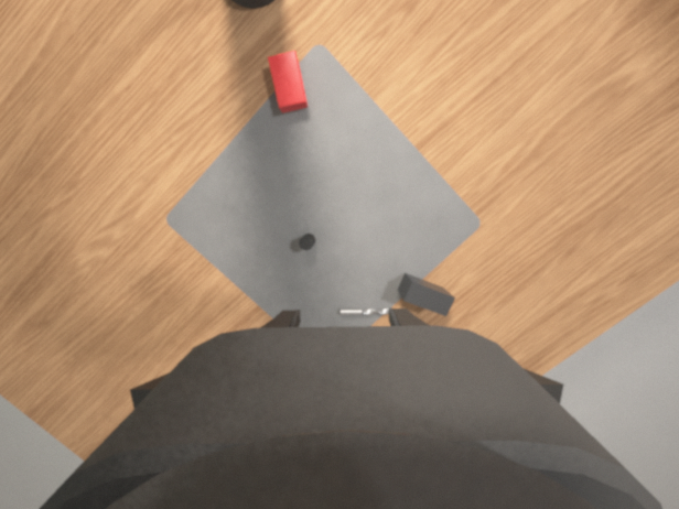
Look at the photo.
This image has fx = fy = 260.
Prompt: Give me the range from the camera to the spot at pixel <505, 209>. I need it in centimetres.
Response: Around 36.8 centimeters.

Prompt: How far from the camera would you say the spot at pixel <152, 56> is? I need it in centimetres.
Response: Depth: 33.7 centimeters.

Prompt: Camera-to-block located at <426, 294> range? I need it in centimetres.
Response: Approximately 34.8 centimeters.

